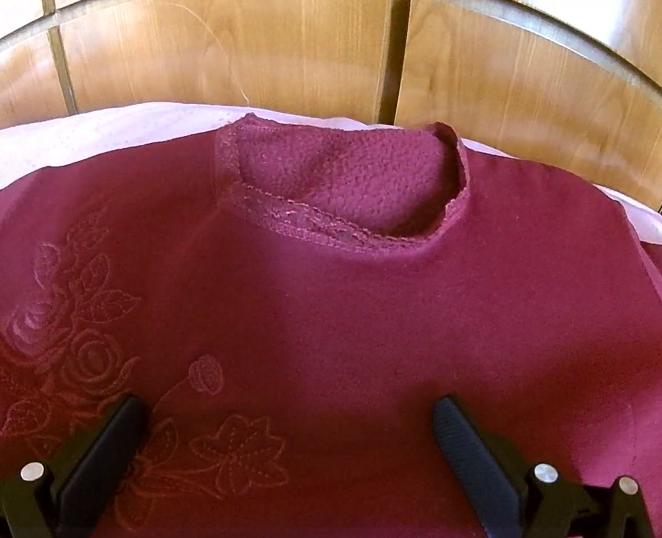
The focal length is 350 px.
- Who's closer to the camera, the spot at column 341, row 266 or the spot at column 319, row 47?
- the spot at column 341, row 266
- The spot at column 350, row 390: more than 8 centimetres from the lens or not? Return a boolean.
- true
- What's the distance from my viewpoint to the spot at column 49, row 314 in centimetres?
- 11.0 centimetres
- Tell me if the spot at column 529, row 108 is nearer to the camera than 60 centimetres. Return a boolean.
- true
- How far apart are the spot at column 350, row 390 and the spot at column 319, row 47 in real space, point to point in centimetres?
- 30.2 centimetres
- How far apart are the spot at column 103, row 475 and the spot at column 49, row 314 in real space, point to point in centimetres?
- 8.3 centimetres
- Depth ordering question: the spot at column 350, row 409 in front of the spot at column 103, row 475 relative to the camera? Return a boolean.
- false
